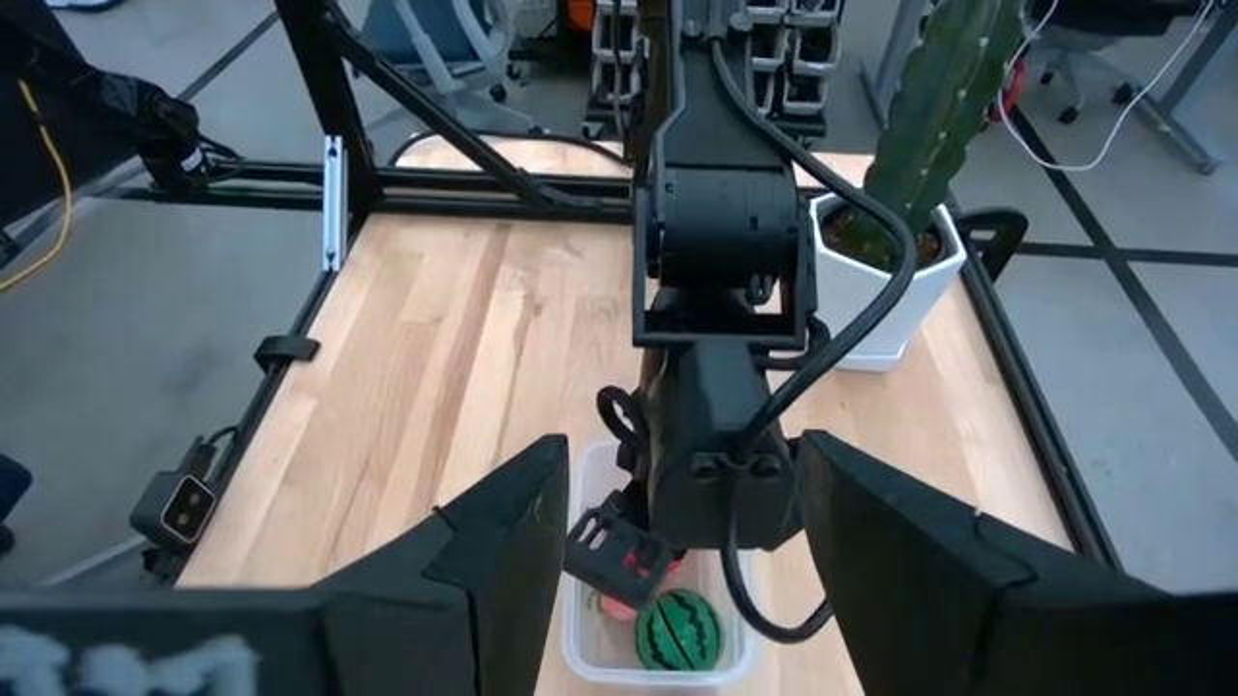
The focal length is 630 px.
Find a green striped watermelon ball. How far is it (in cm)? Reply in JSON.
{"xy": [677, 621], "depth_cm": 41.7}
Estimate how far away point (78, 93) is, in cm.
65.0
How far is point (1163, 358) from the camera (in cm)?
176.6
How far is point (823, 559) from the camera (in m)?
0.095
